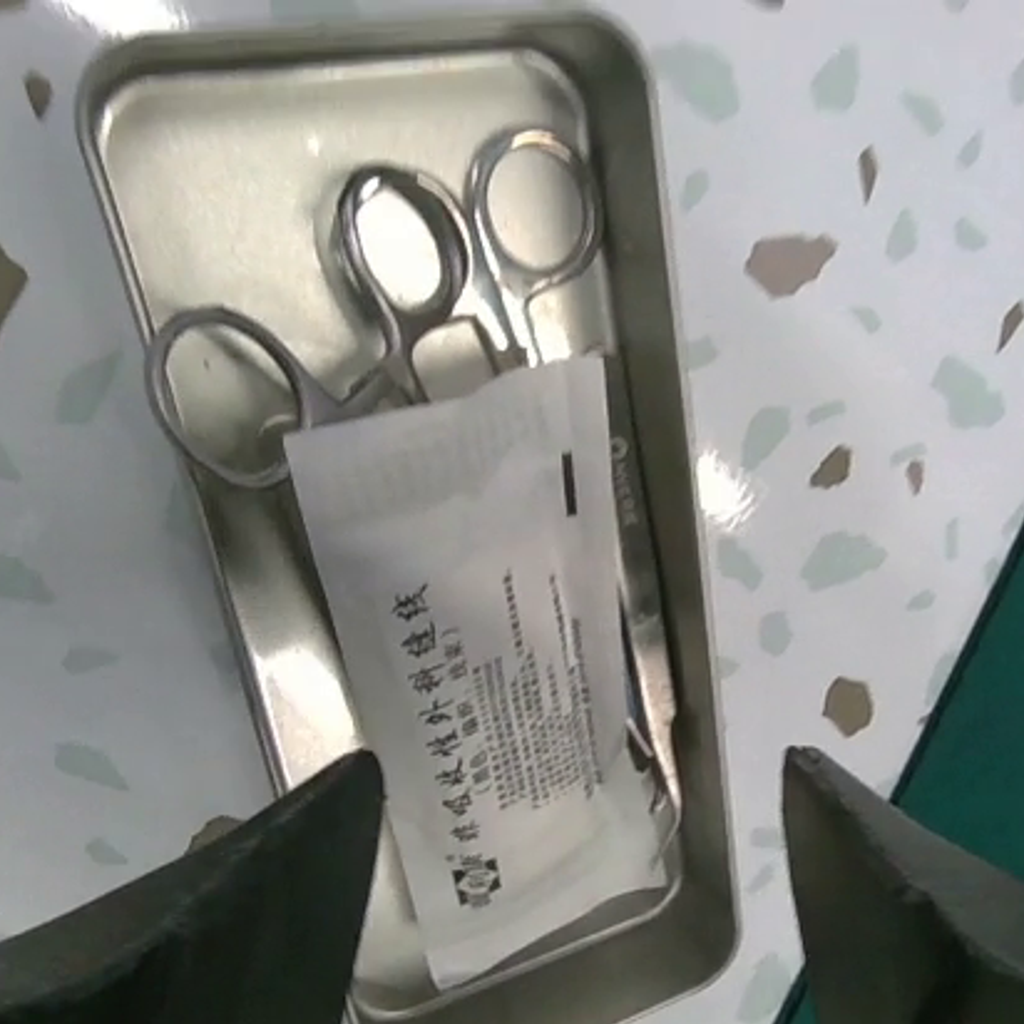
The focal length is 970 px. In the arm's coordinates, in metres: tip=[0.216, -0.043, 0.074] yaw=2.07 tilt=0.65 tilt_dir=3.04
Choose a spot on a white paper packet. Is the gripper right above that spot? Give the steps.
White paper packet: pixel (525, 726)
Going straight down, the gripper lands at: (488, 650)
Gap right in the picture ≈ 0.008 m
Gap up in the picture ≈ -0.019 m
Picture right, in the arm's axes = (cos(yaw), sin(yaw)) = (cos(2.07), sin(2.07)) = (-0.479, 0.878)
Picture up, in the arm's axes = (-sin(yaw), cos(yaw)) = (-0.878, -0.479)
Move = gap right × picture right + gap up × picture up = 0.008 × (-0.479, 0.878) + (-0.019) × (-0.878, -0.479) = (0.013, 0.016) m
Goal = tip + move = (0.216, -0.043) + (0.013, 0.016) = (0.229, -0.027) m
Length of the move = √(0.013² + 0.016²) = 0.021 m
Lined up (within 0.02 m)? 0.021 ≥ 0.02, so no
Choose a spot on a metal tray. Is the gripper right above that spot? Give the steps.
Metal tray: pixel (219, 137)
Going straight down, the gripper lands at: (488, 650)
Gap right in the picture ≈ -0.039 m
Gap up in the picture ≈ 0.093 m
Picture right, in the arm's axes = (cos(yaw), sin(yaw)) = (cos(2.07), sin(2.07)) = (-0.479, 0.878)
Picture up, in the arm's axes = (-sin(yaw), cos(yaw)) = (-0.878, -0.479)
Move = gap right × picture right + gap up × picture up = -0.039 × (-0.479, 0.878) + 0.093 × (-0.878, -0.479) = (-0.063, -0.079) m
Goal = tip + move = (0.216, -0.043) + (-0.063, -0.079) = (0.153, -0.122) m
Length of the move = √((-0.063)² + (-0.079)²) = 0.101 m
Lined up (within 0.02 m)? 0.101 ≥ 0.02, so no
